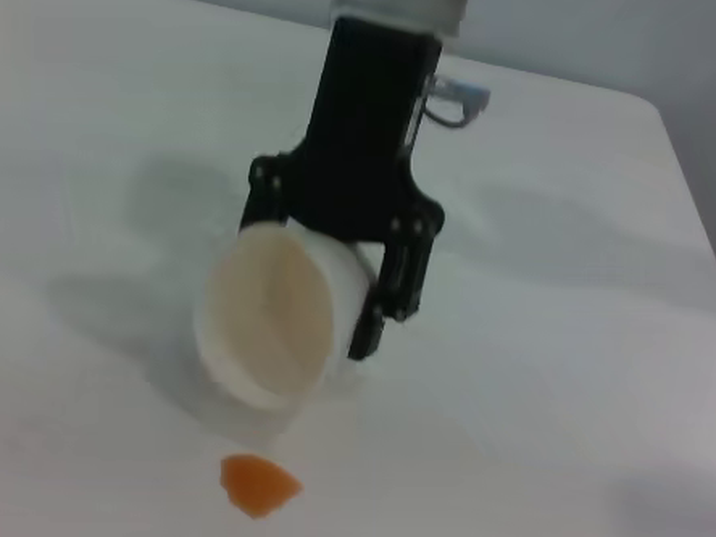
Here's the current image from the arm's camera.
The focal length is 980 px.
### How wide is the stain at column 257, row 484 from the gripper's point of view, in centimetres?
Roughly 3.1 centimetres.

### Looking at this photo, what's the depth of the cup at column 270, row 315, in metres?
Roughly 0.435 metres.

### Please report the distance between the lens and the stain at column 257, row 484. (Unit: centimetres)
Roughly 40.7 centimetres.

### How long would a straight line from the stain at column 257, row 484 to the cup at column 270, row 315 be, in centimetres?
Roughly 7.4 centimetres.

